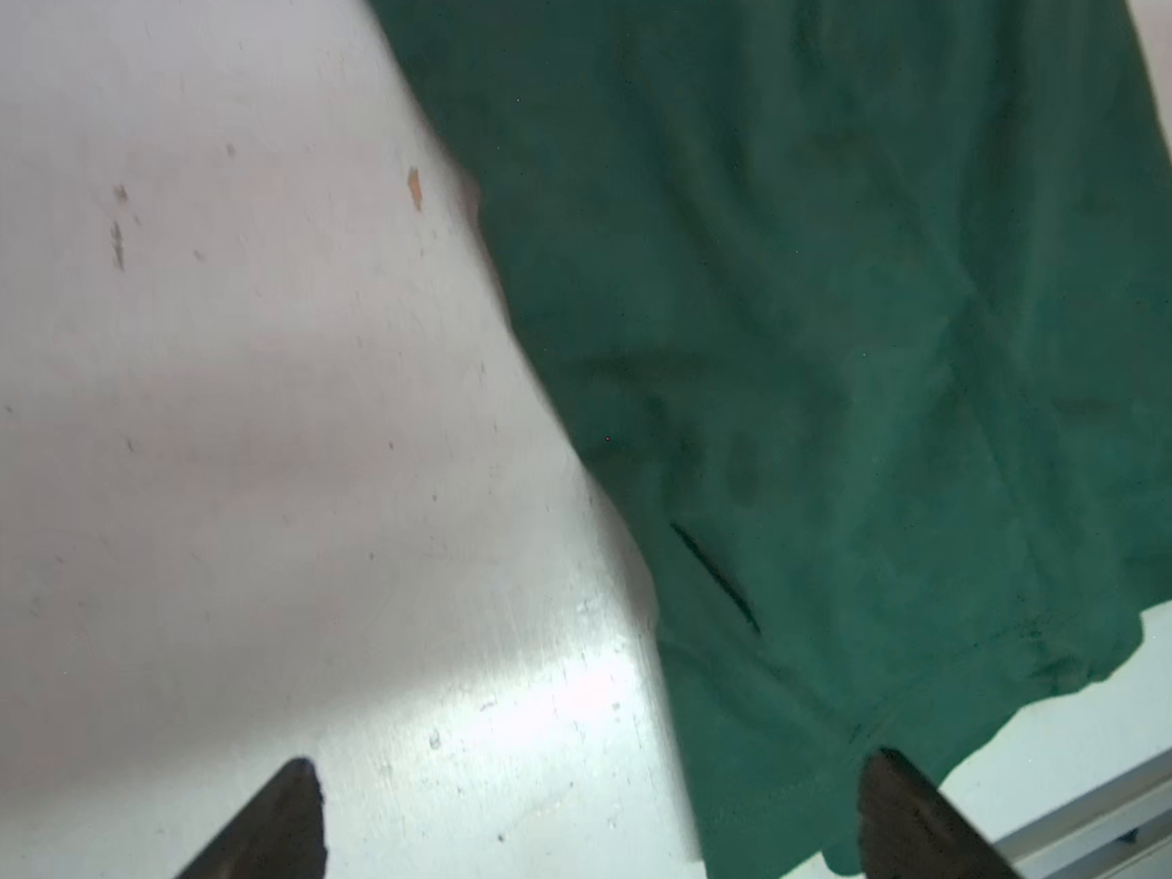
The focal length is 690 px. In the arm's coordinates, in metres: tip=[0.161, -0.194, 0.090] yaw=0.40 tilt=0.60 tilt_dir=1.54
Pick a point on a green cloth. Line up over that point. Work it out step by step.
Green cloth: pixel (764, 45)
Where the gripper would land: (484, 649)
Error right in the picture ≈ 0.074 m
Error up in the picture ≈ 0.153 m
Picture right, in the arm's axes = (cos(yaw), sin(yaw)) = (cos(0.40), sin(0.40)) = (0.921, 0.389)
Picture up, in the arm's axes = (-sin(yaw), cos(yaw)) = (-0.389, 0.921)
Move = error right × picture right + error up × picture up = 0.074 × (0.921, 0.389) + 0.153 × (-0.389, 0.921) = (0.009, 0.170) m
Goal = tip + move = (0.161, -0.194) + (0.009, 0.170) = (0.170, -0.024) m
Length of the move = √(0.009² + 0.170²) = 0.170 m
Lined up before moving (within 0.02 m)? 0.170 ≥ 0.02, so no
